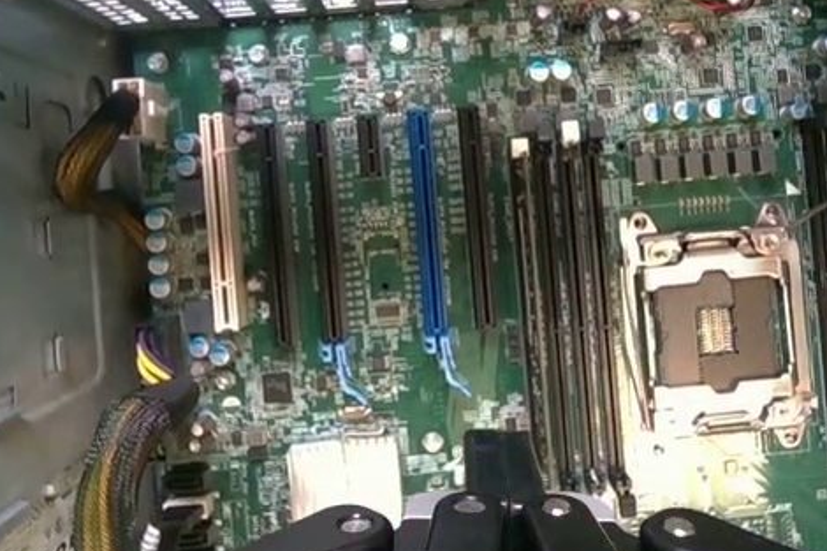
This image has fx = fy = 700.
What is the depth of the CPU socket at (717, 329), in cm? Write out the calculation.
Physical span ≈ 8.0 cm
Edges: (709, 233), (726, 430)
Span in the image = √((726 - 709)² + (430 - 233)²) = 198 px
Distance = focal length · physical span / span in the image = 700 · 8.0 / 198 = 28.3 cm
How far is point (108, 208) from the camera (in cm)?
25.9
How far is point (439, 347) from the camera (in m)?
0.27
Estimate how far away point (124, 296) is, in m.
0.27
